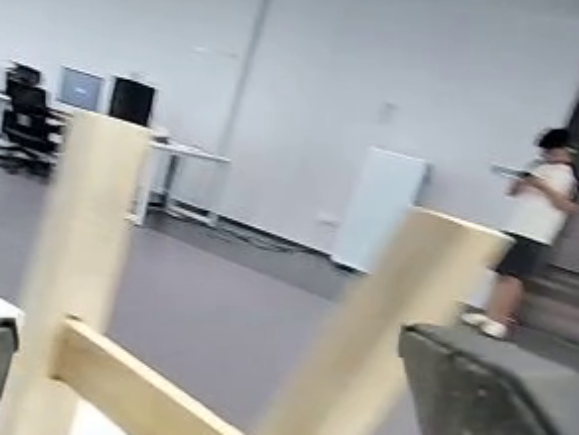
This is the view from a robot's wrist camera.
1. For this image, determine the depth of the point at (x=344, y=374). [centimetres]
16.7 cm.
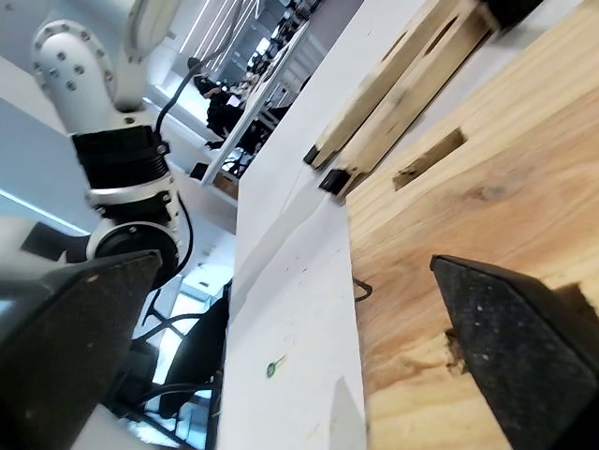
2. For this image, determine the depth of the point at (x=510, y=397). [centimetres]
7.1 cm.
